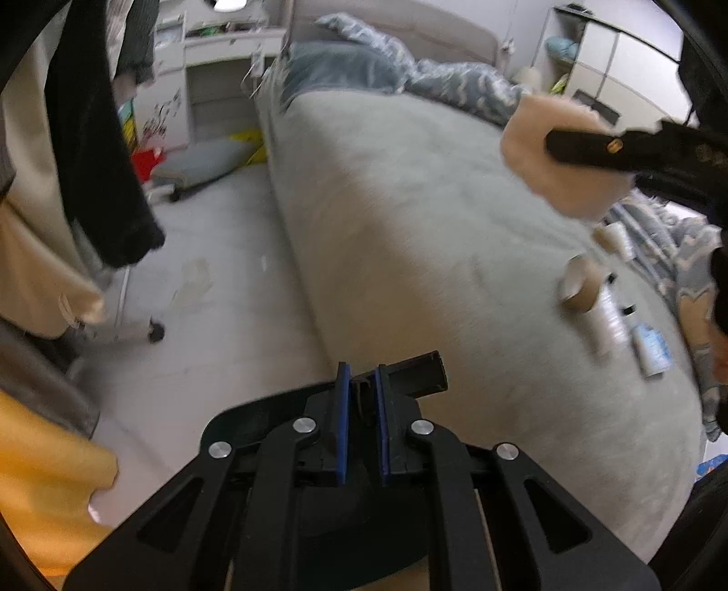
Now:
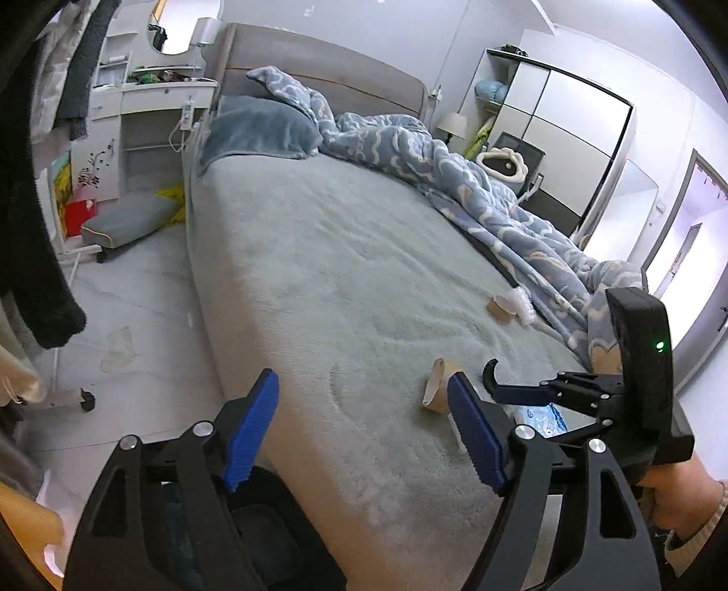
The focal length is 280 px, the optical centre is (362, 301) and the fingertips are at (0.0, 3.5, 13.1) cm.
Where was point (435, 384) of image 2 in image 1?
[575, 279]
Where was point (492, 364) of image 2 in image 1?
[609, 280]
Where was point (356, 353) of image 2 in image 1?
[491, 247]
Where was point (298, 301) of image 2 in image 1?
[423, 197]
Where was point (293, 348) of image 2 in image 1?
[427, 237]
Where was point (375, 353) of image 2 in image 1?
[509, 249]
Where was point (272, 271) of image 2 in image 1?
[389, 173]
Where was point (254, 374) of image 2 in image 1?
[375, 272]
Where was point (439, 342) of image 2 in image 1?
[562, 251]
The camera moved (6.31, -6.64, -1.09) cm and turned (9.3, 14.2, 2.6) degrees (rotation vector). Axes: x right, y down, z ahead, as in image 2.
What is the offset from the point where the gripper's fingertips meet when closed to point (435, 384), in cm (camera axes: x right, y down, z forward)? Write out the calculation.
Same point in image 1: (575, 279)
Lens distortion: too large to triangulate
Estimated depth ≈ 24.2 cm
Right of the camera ≈ 6.7 cm
Down from the camera ≈ 7.6 cm
From the fingertips = (right, down, depth) - fingertips = (6.7, 7.6, 24.2) - (0.0, 3.5, 13.1) = (6.7, 4.1, 11.1) cm
Between the fingers? no
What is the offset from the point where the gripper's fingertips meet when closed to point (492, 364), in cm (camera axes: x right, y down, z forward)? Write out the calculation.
Same point in image 1: (609, 280)
Lens distortion: too large to triangulate
Estimated depth ≈ 28.2 cm
Right of the camera ≈ 14.5 cm
Down from the camera ≈ 7.1 cm
From the fingertips = (right, down, depth) - fingertips = (14.5, 7.1, 28.2) - (0.0, 3.5, 13.1) = (14.5, 3.6, 15.1) cm
Between the fingers? no
